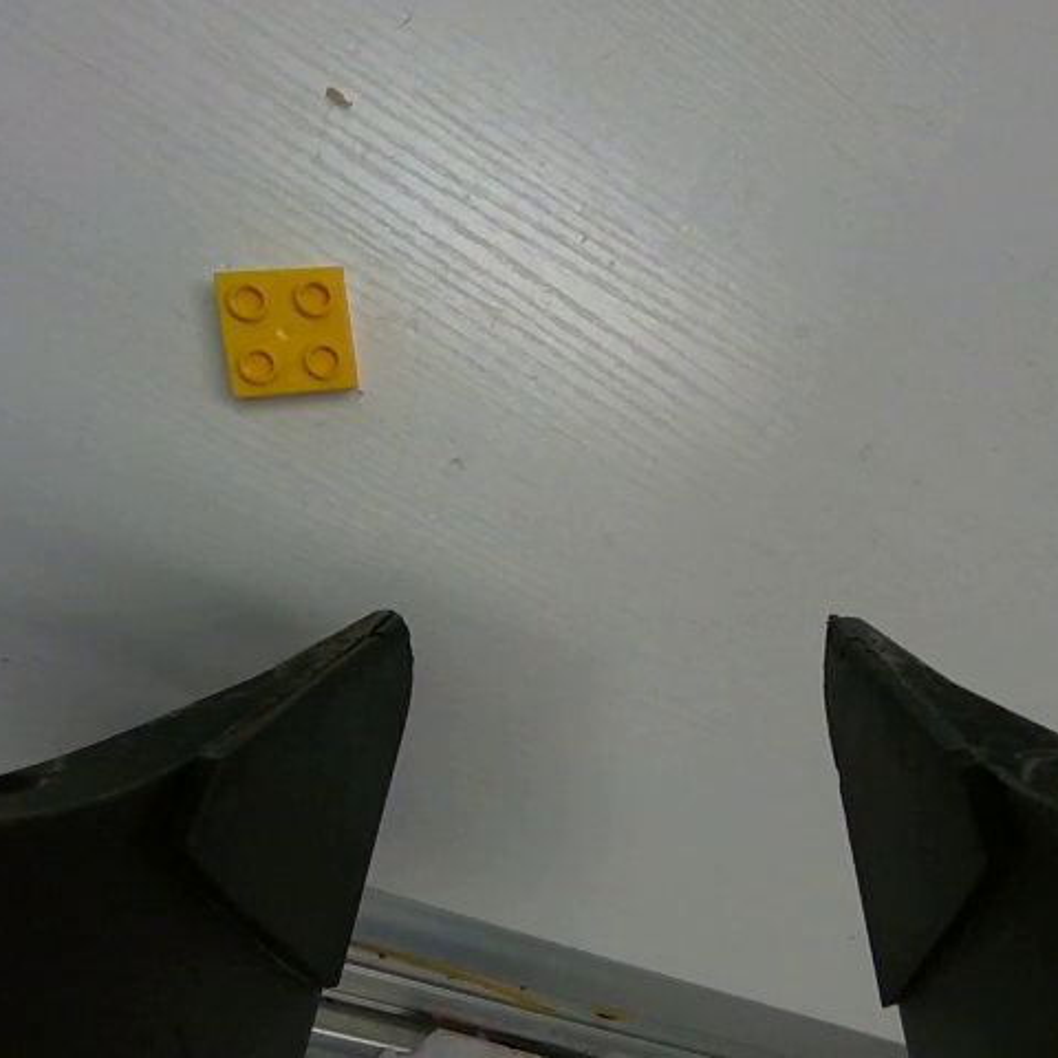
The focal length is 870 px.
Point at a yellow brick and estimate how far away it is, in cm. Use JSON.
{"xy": [287, 329], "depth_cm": 22.1}
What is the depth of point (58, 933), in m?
0.06
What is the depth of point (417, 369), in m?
0.25
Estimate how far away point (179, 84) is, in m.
0.22
